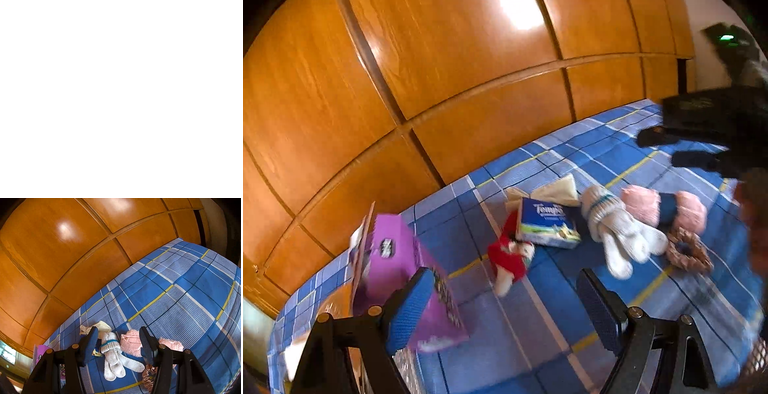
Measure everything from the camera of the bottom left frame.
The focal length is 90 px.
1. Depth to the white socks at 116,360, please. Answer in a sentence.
Along the camera's viewing axis, the white socks at 116,360 are 158 millimetres out.
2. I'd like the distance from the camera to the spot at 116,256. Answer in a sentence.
The distance between the camera and the spot at 116,256 comes out to 369 millimetres.
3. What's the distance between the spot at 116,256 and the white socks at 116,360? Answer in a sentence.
The 3D distance between the spot at 116,256 and the white socks at 116,360 comes to 385 millimetres.
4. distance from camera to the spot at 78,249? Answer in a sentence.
The spot at 78,249 appears at a camera distance of 300 millimetres.
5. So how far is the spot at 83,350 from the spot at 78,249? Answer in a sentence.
The actual distance between the spot at 83,350 and the spot at 78,249 is close to 368 millimetres.
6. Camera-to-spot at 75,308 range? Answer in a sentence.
The spot at 75,308 appears at a camera distance of 457 millimetres.
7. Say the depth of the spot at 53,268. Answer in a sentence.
The distance from the camera to the spot at 53,268 is 303 millimetres.
